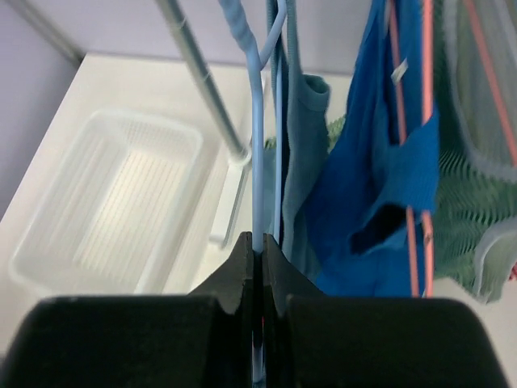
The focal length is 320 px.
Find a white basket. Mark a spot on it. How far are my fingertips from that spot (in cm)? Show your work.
Where the fingertips would meet: at (257, 238), depth ≈ 14.9 cm
White basket: at (102, 234), depth ≈ 63.7 cm
Forward = object depth − fingertip depth = 63.7 − 14.9 = 48.8 cm
Right of the fingertips ≈ -32.0 cm
Down from the fingertips ≈ 5.6 cm
Distance = √(forward² + right² + down²) = √(48.8² + (-32.0)² + 5.6²) = 58.6 cm
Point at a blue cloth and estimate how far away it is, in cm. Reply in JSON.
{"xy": [363, 238], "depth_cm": 36.0}
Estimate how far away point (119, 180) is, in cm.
67.1
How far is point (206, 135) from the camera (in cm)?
67.3
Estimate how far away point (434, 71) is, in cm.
37.1
